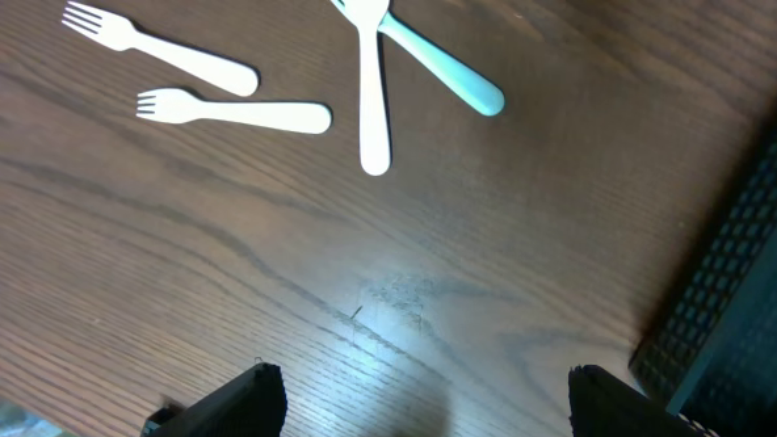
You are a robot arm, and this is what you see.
Which way should the wrist camera pan, right or left, to push the white handle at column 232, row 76 out of the image soonest?
right

From the camera's view, if a tape measure were pulled out from the white handle to reach the gripper, which way would it extend, right or left?
right

